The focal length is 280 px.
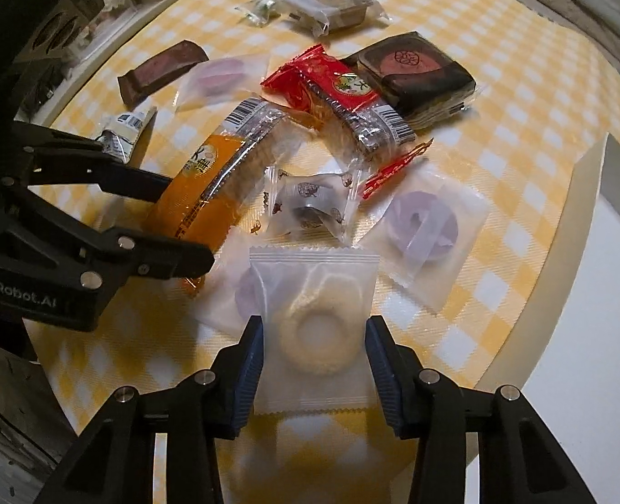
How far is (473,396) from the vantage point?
0.208 feet

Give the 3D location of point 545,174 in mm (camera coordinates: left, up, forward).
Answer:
(-165, 54, 139)

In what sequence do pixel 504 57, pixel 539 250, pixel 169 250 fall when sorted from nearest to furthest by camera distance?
pixel 169 250, pixel 539 250, pixel 504 57

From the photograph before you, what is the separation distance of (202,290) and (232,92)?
0.486 ft

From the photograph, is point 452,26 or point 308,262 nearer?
point 308,262

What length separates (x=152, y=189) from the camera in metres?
0.150

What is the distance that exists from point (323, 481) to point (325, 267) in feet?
0.395

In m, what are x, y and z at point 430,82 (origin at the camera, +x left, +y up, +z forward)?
(-0.076, 0.107, 0.141)

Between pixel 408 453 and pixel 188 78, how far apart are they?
12.49 inches

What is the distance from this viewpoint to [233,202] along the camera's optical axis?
5.89 inches

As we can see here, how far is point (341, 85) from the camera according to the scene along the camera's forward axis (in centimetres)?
14.8

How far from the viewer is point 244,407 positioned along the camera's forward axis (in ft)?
0.232

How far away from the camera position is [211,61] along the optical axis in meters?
0.197

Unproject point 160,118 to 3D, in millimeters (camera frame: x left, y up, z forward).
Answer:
(125, 111, 191)

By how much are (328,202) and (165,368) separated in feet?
0.444

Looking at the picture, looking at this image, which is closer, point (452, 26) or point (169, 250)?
point (169, 250)

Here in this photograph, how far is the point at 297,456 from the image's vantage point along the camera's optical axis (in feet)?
0.400

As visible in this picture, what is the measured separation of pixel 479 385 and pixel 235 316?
13.5cm

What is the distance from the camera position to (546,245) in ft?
0.419

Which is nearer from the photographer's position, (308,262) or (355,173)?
(308,262)

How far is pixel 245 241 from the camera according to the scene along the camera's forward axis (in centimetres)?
15.3

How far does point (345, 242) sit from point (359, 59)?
0.127 metres

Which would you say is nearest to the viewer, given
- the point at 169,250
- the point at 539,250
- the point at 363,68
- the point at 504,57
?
the point at 169,250
